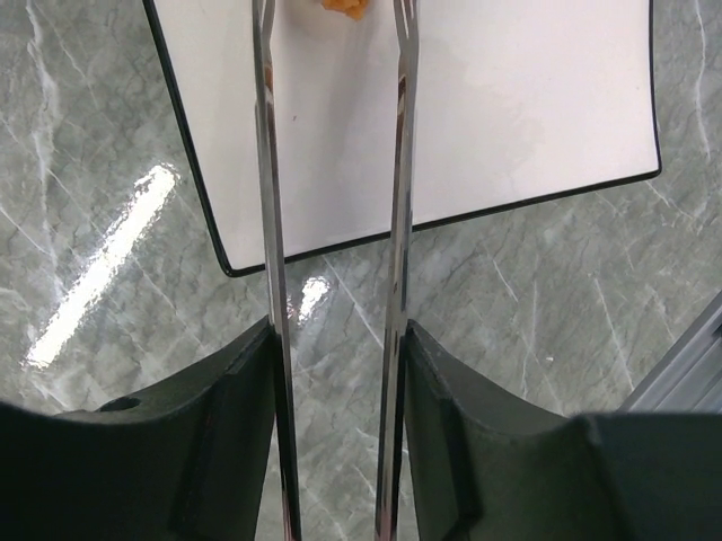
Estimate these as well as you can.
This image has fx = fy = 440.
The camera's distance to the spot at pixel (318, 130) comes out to 7.3 inches.
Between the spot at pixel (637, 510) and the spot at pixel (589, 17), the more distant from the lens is the spot at pixel (589, 17).
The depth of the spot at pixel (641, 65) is 8.1 inches.
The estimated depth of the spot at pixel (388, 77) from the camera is 7.3 inches.
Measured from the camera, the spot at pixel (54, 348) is 7.9 inches away.
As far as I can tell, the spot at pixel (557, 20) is 7.7 inches from the camera.
